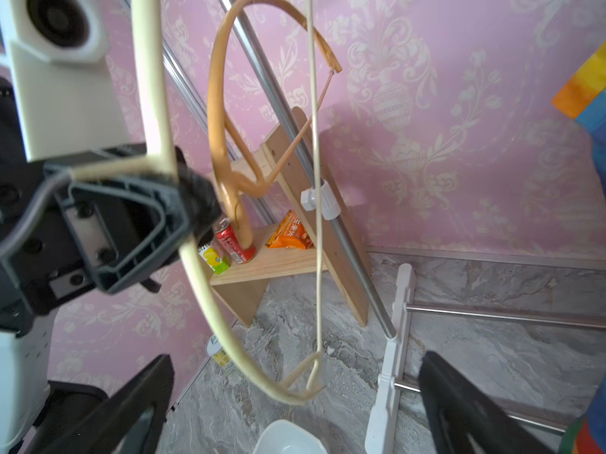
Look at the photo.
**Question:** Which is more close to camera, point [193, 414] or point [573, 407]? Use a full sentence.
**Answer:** Weighing point [193, 414] against point [573, 407] for camera distance, the nearer is point [573, 407].

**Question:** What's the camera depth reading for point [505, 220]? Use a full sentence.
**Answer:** Point [505, 220] appears at a camera distance of 575 millimetres.

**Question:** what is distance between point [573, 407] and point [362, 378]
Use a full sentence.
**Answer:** Point [573, 407] and point [362, 378] sit about 319 millimetres from each other.

